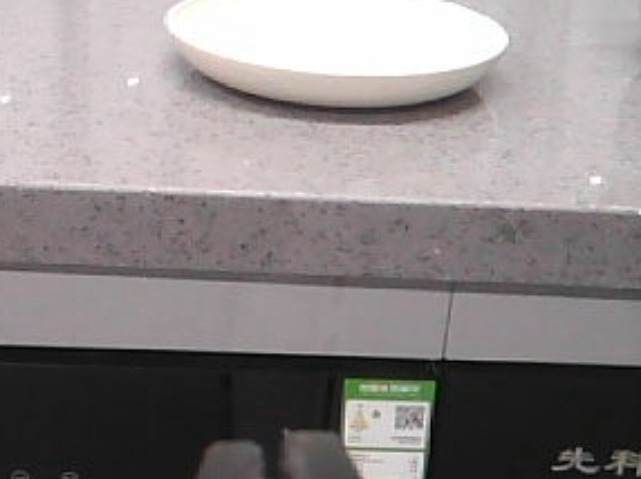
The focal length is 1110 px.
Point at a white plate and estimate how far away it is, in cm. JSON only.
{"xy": [337, 39], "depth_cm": 69.5}
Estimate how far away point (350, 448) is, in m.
0.551
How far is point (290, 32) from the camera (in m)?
0.697
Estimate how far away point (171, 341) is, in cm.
52.3
